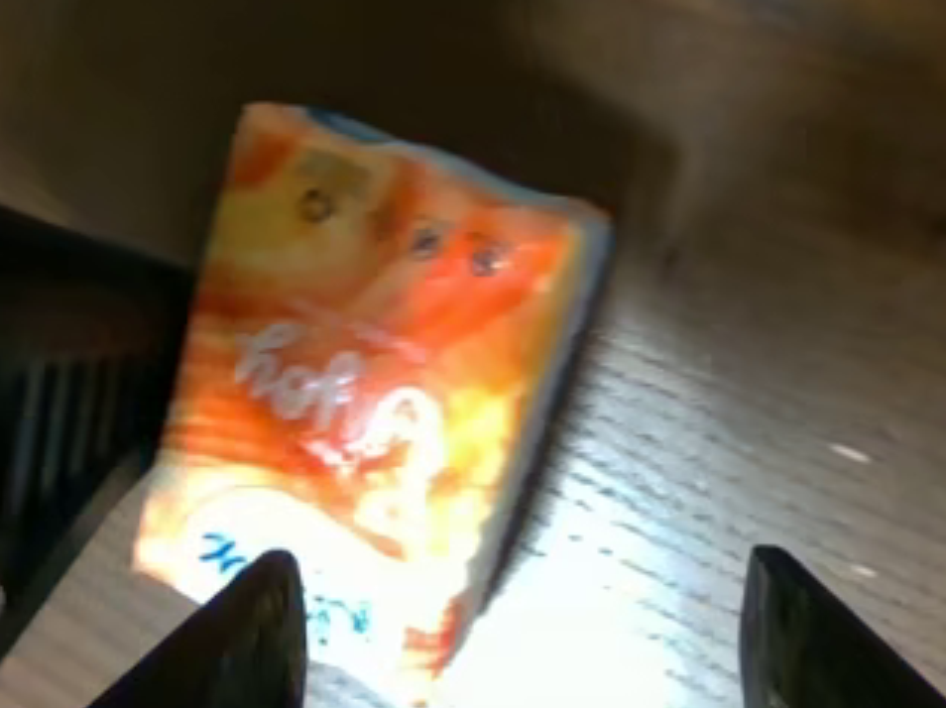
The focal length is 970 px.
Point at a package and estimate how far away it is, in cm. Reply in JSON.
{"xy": [397, 284], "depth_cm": 12.8}
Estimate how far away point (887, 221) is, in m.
0.137
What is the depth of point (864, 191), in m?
0.138
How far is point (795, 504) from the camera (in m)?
0.145
